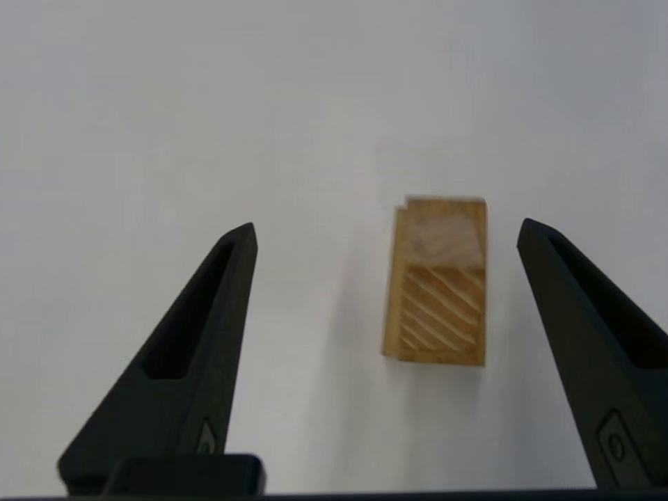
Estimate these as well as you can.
Looking through the camera, the stacked tan wooden blocks seen at (440, 280) is about 15.9cm away.
Looking through the camera, the point at (138, 214) is about 22.5cm away.
Looking through the camera, the point at (303, 351) is about 19.7cm away.
Looking through the camera, the point at (273, 88) is about 22.9cm away.
Looking through the camera, the point at (145, 128) is about 23.5cm away.
Looking through the camera, the point at (412, 329) is about 15.8cm away.
